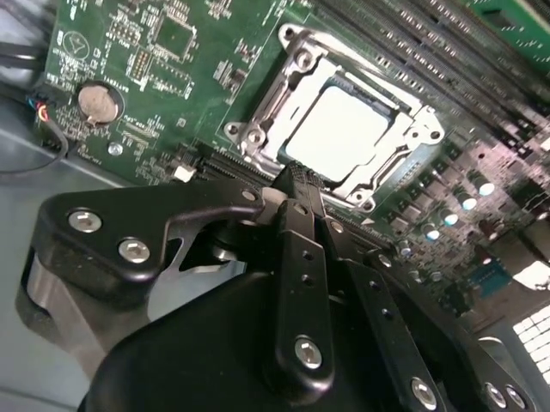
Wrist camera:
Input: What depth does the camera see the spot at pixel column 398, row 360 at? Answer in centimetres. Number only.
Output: 6.9
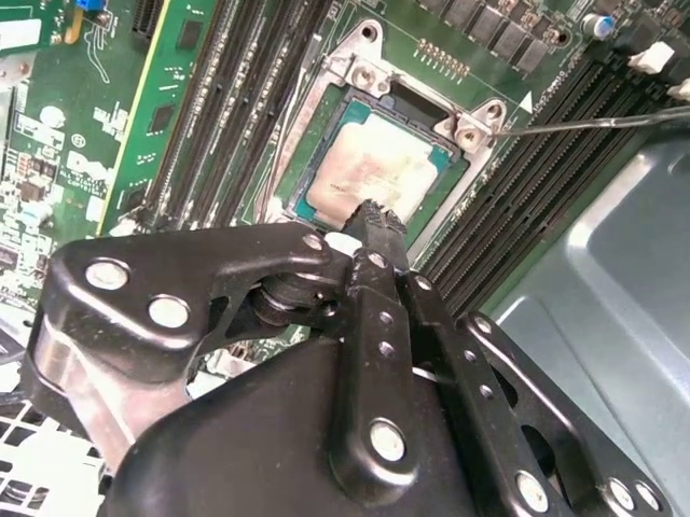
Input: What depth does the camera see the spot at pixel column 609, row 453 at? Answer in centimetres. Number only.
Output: 9.0
